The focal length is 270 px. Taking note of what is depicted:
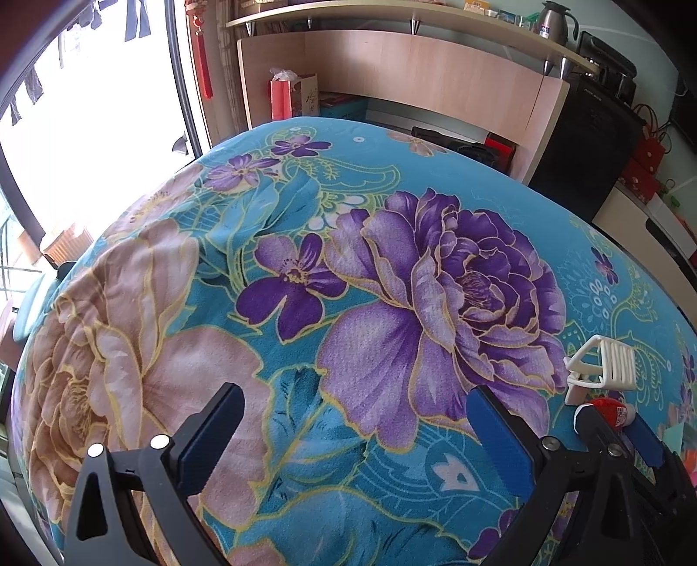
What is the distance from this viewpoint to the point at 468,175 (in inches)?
9.81

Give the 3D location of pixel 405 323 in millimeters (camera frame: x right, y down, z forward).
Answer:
(30, 10, 153)

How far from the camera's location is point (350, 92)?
107.9cm

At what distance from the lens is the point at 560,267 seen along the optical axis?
0.187m

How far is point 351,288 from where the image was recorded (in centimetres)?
16.2

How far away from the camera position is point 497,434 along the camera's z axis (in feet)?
0.261

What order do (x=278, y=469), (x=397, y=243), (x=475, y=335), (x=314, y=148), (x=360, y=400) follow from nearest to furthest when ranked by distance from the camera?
1. (x=278, y=469)
2. (x=360, y=400)
3. (x=475, y=335)
4. (x=397, y=243)
5. (x=314, y=148)

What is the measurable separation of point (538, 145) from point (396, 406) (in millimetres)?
885

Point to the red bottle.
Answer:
(608,407)

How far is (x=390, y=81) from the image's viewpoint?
37.25 inches

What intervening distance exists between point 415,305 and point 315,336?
0.205 ft

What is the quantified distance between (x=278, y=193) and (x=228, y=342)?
0.136 m

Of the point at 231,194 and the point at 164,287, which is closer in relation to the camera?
the point at 164,287

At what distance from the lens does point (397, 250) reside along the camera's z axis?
7.12 inches

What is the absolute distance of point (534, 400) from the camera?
0.424ft

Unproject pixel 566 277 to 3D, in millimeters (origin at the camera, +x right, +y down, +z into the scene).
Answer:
(189, -27, 181)

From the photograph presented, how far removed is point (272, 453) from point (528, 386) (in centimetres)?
15.0

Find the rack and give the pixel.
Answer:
(603, 364)

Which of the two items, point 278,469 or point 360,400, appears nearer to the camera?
point 278,469
